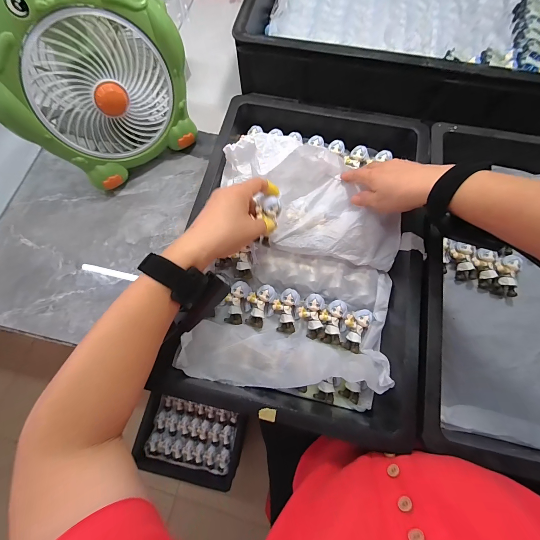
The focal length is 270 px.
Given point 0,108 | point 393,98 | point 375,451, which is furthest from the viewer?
point 393,98

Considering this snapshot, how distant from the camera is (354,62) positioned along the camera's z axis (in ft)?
1.499

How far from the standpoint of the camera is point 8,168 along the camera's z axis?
535mm

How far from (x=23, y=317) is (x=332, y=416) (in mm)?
503

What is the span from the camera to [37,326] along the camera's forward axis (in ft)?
1.400

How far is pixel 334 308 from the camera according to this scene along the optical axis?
1.267 ft

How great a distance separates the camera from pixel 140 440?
86.0 cm

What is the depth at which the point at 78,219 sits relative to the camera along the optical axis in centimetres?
48.3

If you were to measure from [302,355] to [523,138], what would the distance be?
1.537ft

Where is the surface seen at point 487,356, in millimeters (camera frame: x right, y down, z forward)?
(306, 122, 374)

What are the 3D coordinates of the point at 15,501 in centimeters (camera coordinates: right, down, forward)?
(-17.8, 16.3, 18.7)

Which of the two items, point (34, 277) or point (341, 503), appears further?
point (34, 277)

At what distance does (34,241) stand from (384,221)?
0.593 m

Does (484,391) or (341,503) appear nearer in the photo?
(341,503)

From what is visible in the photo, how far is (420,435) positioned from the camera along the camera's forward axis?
0.907 ft

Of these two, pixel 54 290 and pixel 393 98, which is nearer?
pixel 54 290

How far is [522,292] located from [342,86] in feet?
1.527

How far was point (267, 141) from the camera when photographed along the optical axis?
0.390 metres

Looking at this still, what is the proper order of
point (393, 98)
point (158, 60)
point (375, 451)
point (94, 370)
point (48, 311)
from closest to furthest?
1. point (94, 370)
2. point (375, 451)
3. point (158, 60)
4. point (48, 311)
5. point (393, 98)

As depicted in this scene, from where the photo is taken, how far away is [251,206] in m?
0.343

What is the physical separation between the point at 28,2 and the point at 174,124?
206 mm

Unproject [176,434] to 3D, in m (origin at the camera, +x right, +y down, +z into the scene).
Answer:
(-0.319, 0.562, 0.911)

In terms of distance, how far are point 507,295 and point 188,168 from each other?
0.568 meters
